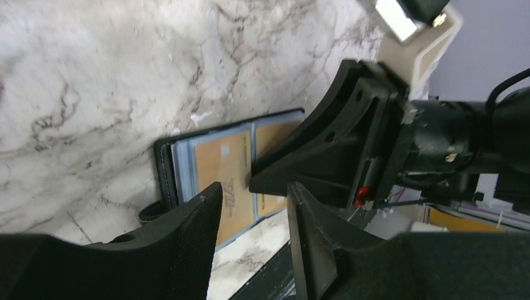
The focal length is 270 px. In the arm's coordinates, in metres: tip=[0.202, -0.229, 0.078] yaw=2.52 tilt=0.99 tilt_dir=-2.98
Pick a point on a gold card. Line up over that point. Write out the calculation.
Gold card: pixel (223, 153)
Where the gripper would land: (193, 165)
Offset right in the picture ~ 0.027 m
Offset up in the picture ~ 0.005 m
Picture right, in the arm's axes = (cos(yaw), sin(yaw)) = (cos(2.52), sin(2.52)) = (-0.813, 0.582)
Picture up, in the arm's axes = (-sin(yaw), cos(yaw)) = (-0.582, -0.813)
Move = offset right * picture right + offset up * picture up = 0.027 * (-0.813, 0.582) + 0.005 * (-0.582, -0.813) = (-0.025, 0.012) m
Goal = tip + move = (0.202, -0.229) + (-0.025, 0.012) = (0.177, -0.217) m
Length of the move = sqrt((-0.025)**2 + 0.012**2) = 0.028 m
Lined up before the move (within 0.02 m)? 0.028 >= 0.02, so no
